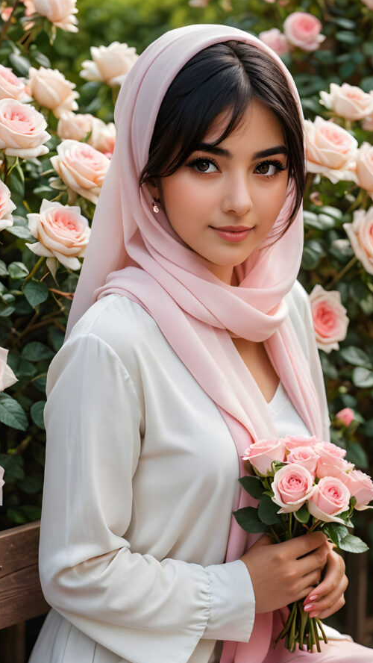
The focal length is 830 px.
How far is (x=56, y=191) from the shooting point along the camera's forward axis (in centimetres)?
223

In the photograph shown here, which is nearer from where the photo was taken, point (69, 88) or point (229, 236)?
point (229, 236)

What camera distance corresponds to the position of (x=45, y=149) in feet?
6.76

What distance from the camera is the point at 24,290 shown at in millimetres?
2051

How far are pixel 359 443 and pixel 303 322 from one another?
2.44 ft

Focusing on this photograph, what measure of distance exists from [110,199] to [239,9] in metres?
1.96

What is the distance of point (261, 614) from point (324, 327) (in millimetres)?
989

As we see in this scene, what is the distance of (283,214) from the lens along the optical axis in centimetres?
202

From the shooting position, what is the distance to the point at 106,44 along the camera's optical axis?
6.35 meters

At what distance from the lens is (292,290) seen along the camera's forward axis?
2207mm

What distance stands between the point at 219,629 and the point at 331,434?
105 centimetres

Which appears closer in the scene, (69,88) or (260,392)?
(260,392)

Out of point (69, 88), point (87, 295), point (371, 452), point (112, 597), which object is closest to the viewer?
point (112, 597)

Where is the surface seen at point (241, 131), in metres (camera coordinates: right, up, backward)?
(0.11, 0.39, -1.62)

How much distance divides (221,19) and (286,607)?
8.97ft

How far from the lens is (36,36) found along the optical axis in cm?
255

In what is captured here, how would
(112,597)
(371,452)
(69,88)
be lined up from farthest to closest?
(371,452), (69,88), (112,597)

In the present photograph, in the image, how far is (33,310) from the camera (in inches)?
85.3

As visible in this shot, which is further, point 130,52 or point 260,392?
point 130,52

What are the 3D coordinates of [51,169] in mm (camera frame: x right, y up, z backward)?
(-368, 441, -2278)

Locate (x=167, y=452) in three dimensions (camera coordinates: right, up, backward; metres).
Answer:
(-0.04, -0.24, -1.65)

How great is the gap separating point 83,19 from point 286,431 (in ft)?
16.2

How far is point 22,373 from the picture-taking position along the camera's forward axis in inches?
81.2
